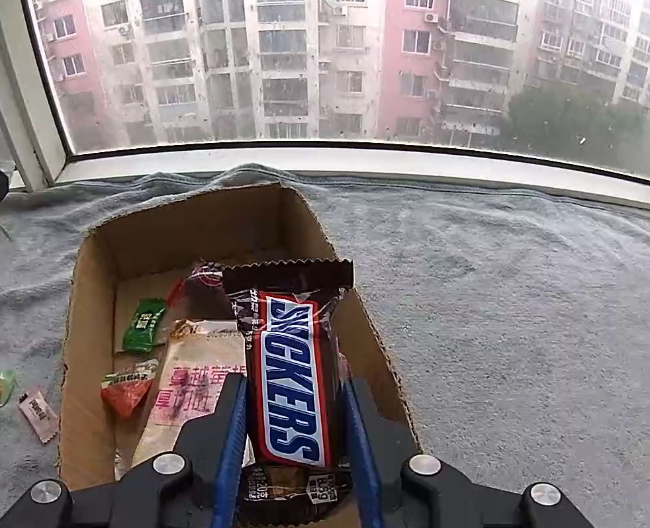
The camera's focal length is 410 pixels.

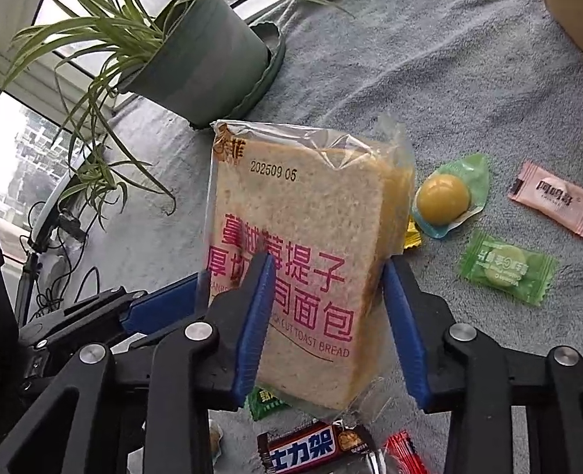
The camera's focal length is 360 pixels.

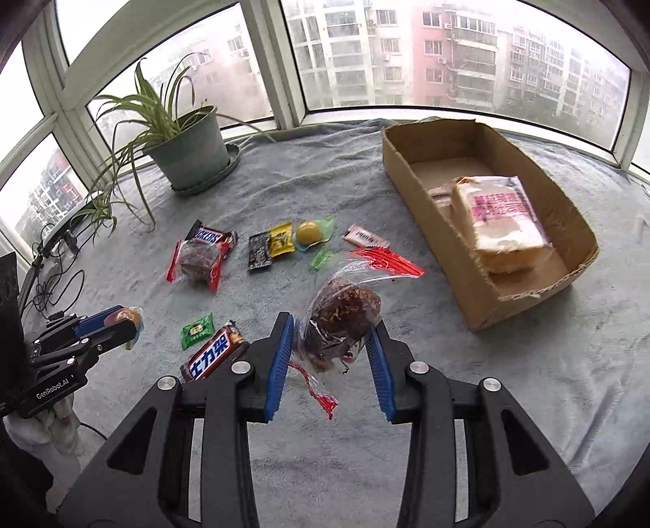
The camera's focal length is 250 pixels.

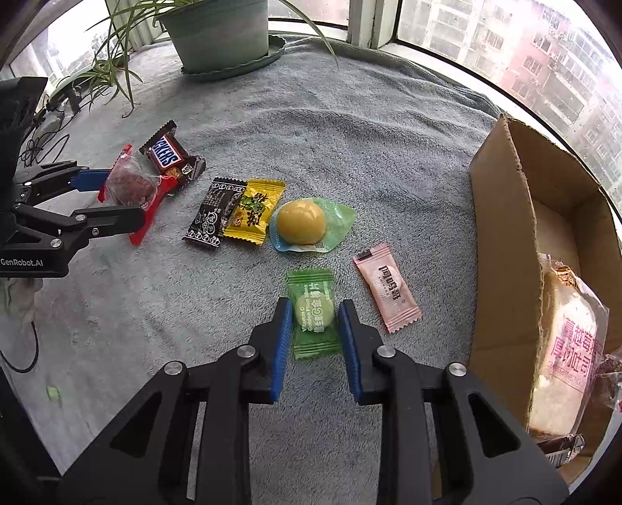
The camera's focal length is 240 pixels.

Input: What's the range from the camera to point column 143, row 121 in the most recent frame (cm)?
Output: 20.2 cm
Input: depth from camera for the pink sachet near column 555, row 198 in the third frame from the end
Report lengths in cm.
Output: 13.3 cm
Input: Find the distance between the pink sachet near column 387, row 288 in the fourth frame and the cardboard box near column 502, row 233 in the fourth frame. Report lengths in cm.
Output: 7.4 cm
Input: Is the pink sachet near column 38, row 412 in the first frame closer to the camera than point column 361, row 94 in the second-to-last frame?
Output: yes
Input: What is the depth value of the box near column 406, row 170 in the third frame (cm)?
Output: 22.7 cm
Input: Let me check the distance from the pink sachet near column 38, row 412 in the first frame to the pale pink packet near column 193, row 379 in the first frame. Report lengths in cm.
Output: 13.2 cm
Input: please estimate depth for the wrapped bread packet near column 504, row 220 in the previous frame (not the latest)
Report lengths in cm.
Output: 18.9 cm
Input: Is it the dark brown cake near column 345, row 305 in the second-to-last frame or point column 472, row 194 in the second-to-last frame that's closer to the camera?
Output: the dark brown cake near column 345, row 305 in the second-to-last frame
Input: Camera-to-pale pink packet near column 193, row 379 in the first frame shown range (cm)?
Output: 20.8 cm
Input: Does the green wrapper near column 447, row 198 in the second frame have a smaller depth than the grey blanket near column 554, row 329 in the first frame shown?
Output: yes
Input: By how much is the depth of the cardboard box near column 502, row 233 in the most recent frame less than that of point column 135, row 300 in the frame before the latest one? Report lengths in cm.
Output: 15.9 cm
